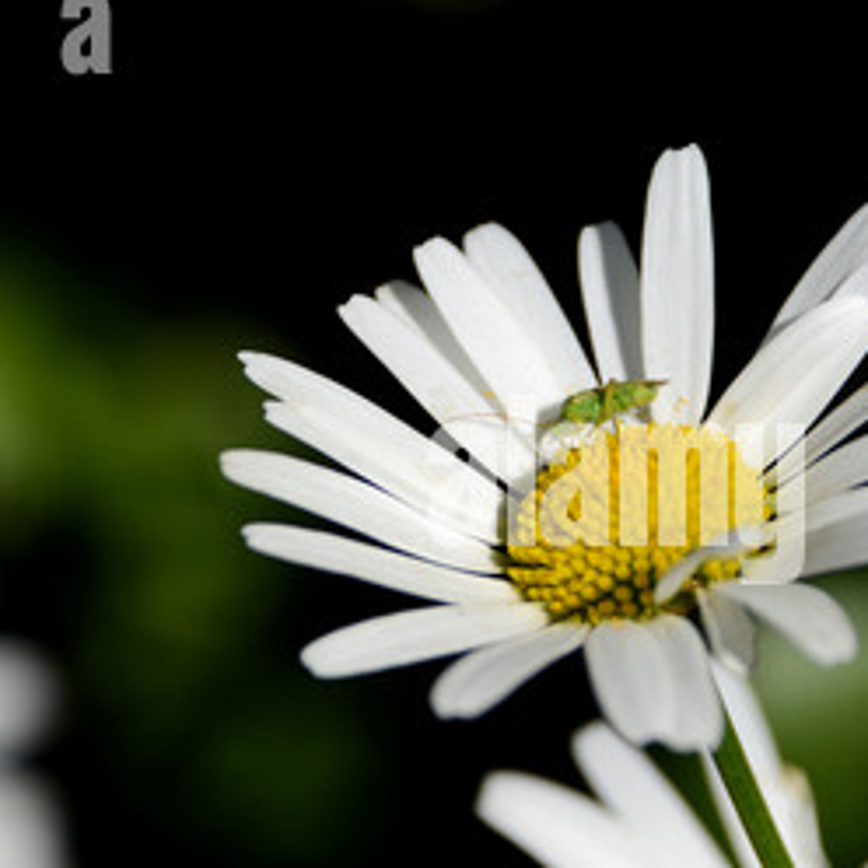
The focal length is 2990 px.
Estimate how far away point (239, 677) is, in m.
0.242
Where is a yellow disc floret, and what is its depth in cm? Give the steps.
Pixel: (631, 519)
Edge pixels: (509, 575), (747, 467)
Span in pixels = sqrt((747 - 509)^2 + (575 - 467)^2) = 261 px
Physical span ≈ 1.4 cm
Depth = focal length * physical span / span in pixels = 2990 * 1.4 / 261 = 16.0 cm
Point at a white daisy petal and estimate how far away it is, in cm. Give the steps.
Pixel: (680, 285)
Edge pixels: (677, 421), (684, 148)
Span in pixels = sqrt((684 - 677)^2 + (421 - 148)^2) = 273 px
Physical span ≈ 1.5 cm
Depth = focal length * physical span / span in pixels = 2990 * 1.5 / 273 = 16.4 cm
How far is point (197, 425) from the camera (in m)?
0.249
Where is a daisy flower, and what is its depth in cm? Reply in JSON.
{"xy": [631, 470], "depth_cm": 16.4}
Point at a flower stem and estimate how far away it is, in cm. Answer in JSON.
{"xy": [782, 866], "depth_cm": 14.2}
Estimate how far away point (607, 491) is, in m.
0.165
